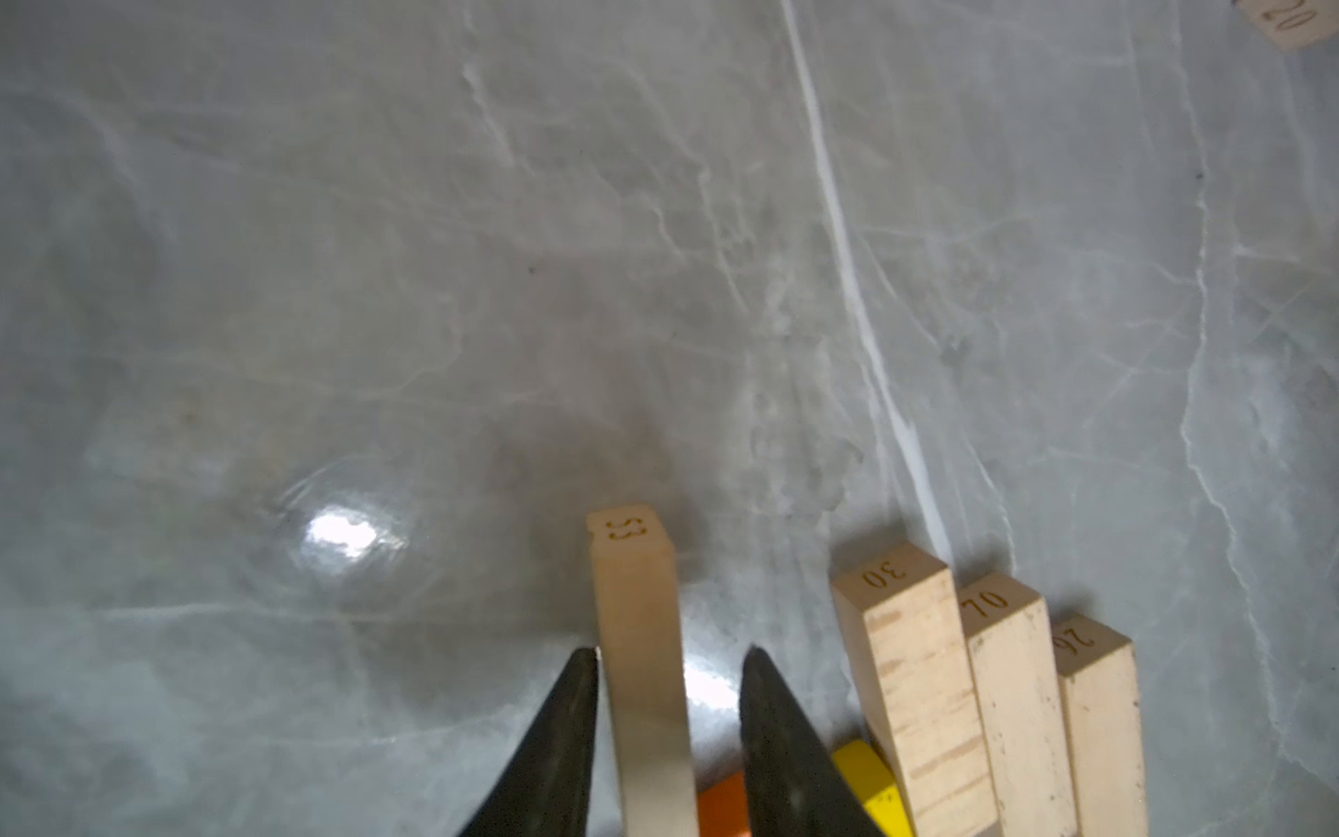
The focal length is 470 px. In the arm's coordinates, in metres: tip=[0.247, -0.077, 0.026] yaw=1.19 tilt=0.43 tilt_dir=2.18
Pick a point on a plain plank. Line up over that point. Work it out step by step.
Plain plank: at (633, 595)
Where the gripper would land: (667, 678)
Error right in the image ≈ -0.008 m
Error up in the image ≈ 0.020 m
Image right, in the arm's axes = (cos(yaw), sin(yaw)) = (cos(1.19), sin(1.19)) = (0.372, 0.928)
Image up, in the arm's axes = (-sin(yaw), cos(yaw)) = (-0.928, 0.372)
Move = error right × image right + error up × image up = -0.008 × (0.372, 0.928) + 0.020 × (-0.928, 0.372) = (-0.022, 0.000) m
Target = tip + move = (0.247, -0.077) + (-0.022, 0.000) = (0.225, -0.077) m
Length of the move = √((-0.022)² + 0.000²) = 0.022 m
Lined up already (within 0.02 m)? 0.022 ≥ 0.02, so no
